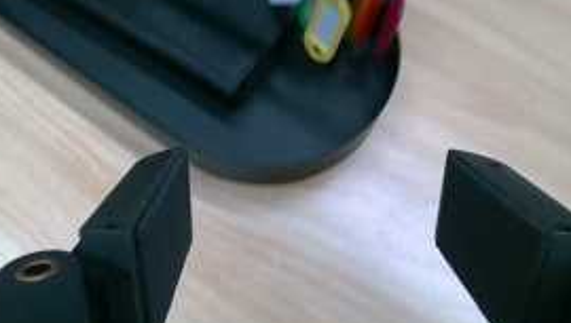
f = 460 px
The z-distance from the camera to the spot at [466, 245] is 10 cm.
The distance of the spot at [466, 245] from the spot at [140, 34] is about 23 cm.
As far as I can tell, the spot at [172, 77] is 27 cm from the camera.
